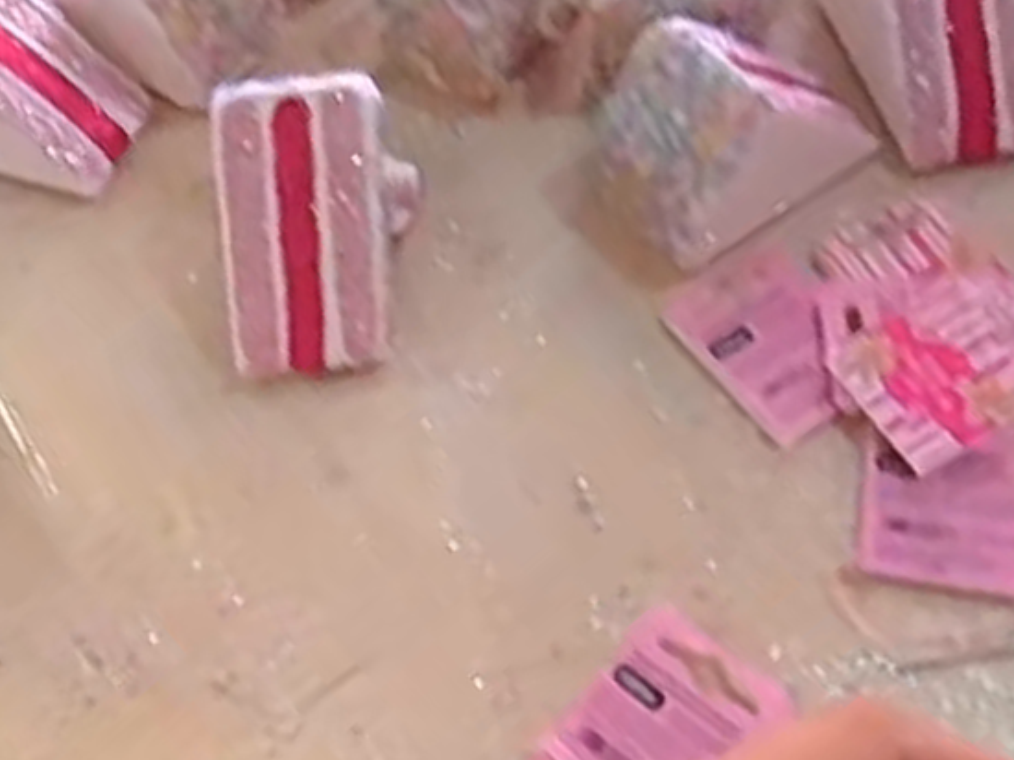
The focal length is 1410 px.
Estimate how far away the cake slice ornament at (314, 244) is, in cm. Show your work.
Edge pixels: (314, 75), (314, 375)
True size ≈ 9.2 cm
Size in the image = 375 - 75 = 300 px
Distance from the camera = focal length · true size / size in the image = 1410 · 9.2 / 300 = 43.2 cm
